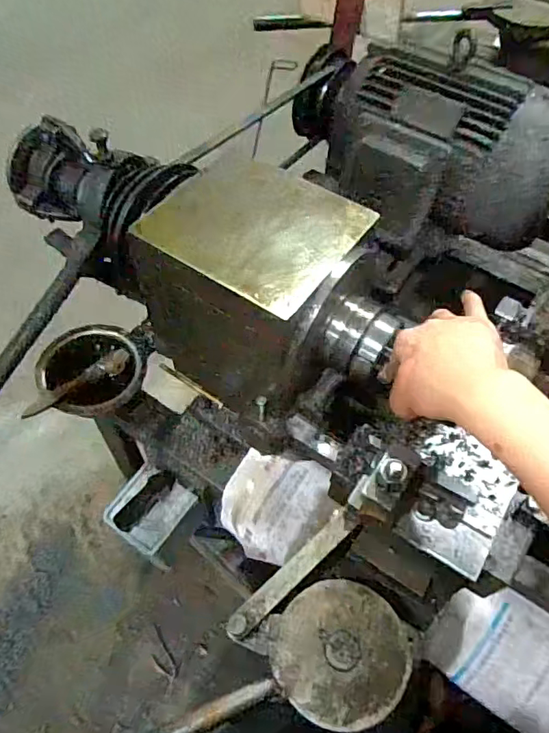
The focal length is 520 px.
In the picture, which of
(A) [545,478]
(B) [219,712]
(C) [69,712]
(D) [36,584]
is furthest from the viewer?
(D) [36,584]

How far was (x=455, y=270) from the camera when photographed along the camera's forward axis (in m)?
0.891

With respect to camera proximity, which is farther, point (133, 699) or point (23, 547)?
point (23, 547)

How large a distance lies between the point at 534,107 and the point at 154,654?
126.1 centimetres

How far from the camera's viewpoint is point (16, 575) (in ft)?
4.238

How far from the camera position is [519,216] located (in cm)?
65.1

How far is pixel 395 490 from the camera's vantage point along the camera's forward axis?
0.388 meters

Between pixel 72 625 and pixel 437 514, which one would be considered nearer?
pixel 437 514

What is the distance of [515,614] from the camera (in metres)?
0.532

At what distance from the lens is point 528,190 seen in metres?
0.630

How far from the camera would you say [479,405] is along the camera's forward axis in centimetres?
34.2

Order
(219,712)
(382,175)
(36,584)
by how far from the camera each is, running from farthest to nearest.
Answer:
(36,584) → (382,175) → (219,712)

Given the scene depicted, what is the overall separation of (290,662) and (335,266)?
314mm

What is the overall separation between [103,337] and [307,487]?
12.67 inches

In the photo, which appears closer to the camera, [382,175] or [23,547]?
[382,175]

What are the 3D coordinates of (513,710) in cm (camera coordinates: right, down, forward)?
(24.1, 34.7, 53.0)

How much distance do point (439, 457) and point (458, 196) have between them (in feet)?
1.208

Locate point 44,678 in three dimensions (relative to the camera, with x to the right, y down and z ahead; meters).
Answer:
(-0.506, 0.686, 1.153)

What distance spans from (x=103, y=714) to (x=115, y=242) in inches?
42.02

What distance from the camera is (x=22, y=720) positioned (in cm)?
110.5

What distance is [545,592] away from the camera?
1.558 ft

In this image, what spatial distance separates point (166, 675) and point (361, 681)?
965 millimetres

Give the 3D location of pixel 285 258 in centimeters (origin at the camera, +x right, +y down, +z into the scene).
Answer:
(1.0, -9.4, 45.6)
